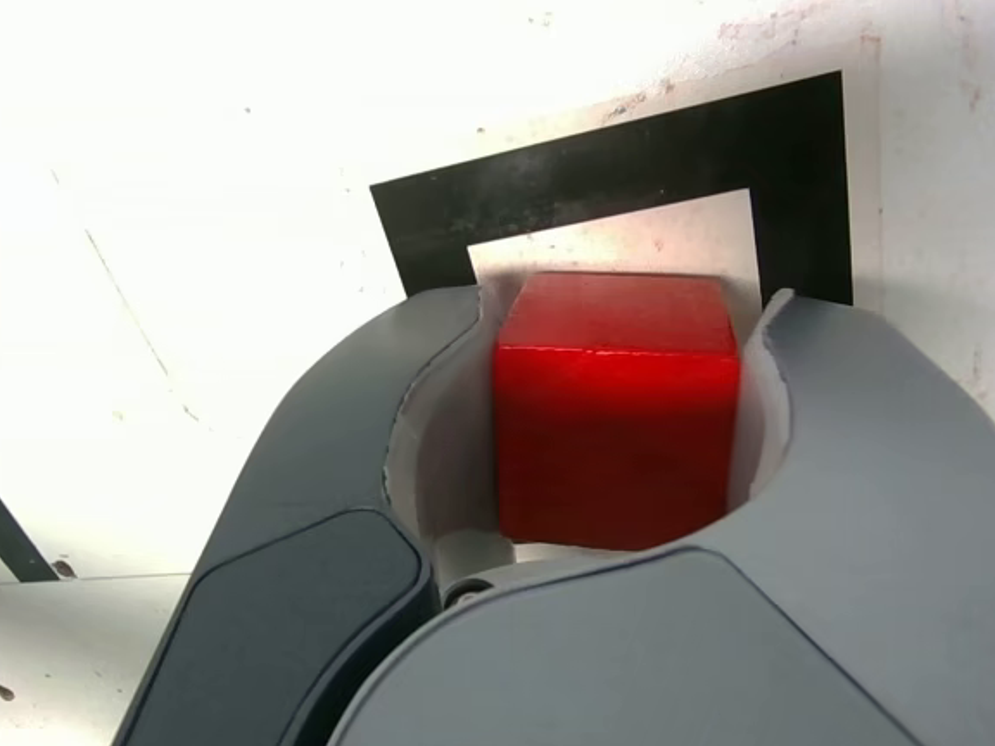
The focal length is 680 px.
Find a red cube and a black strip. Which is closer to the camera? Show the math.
Red cube: at (615, 368), depth: about 11.0 cm
Black strip: at (773, 140), depth: about 13.1 cm
Comparison: 11.0 < 13.1
Answer: red cube
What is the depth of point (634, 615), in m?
0.058
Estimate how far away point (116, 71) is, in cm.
15.1
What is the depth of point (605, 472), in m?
0.117
